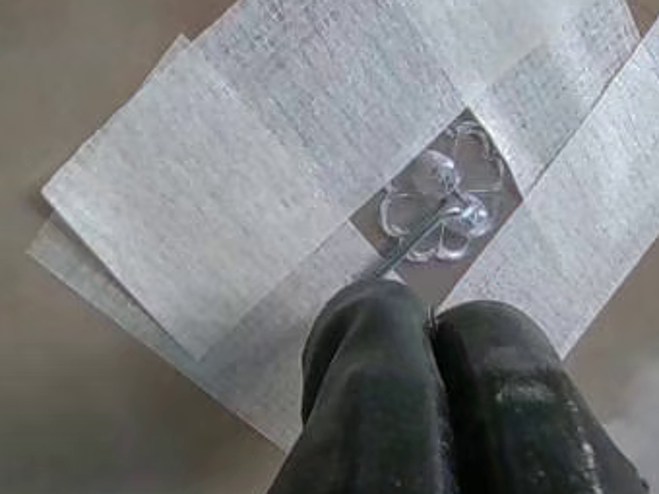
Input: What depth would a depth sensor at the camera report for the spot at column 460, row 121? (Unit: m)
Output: 0.120 m
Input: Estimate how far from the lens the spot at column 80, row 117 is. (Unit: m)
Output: 0.094 m
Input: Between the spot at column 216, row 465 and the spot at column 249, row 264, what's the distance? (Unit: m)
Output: 0.031 m
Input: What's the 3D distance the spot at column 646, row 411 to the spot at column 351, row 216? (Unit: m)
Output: 0.084 m
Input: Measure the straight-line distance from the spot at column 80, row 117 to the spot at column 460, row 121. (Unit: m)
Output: 0.056 m
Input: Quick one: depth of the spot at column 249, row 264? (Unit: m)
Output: 0.110 m
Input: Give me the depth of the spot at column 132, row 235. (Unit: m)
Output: 0.101 m
